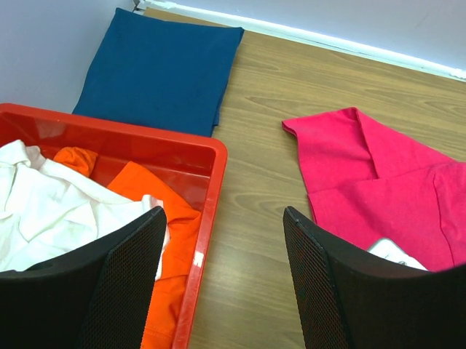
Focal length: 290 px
(1) Is the red crate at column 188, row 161 positioned to the left or right of the gripper in this frame? Return JSON.
Solution: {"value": "left"}
(2) gripper to the bright pink t-shirt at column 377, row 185: go left or go right? Return JSON.
Solution: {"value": "right"}
(3) What is the remaining forward travel for the fingers to reach the red crate, in cm? Return JSON.
Solution: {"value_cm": 16.9}
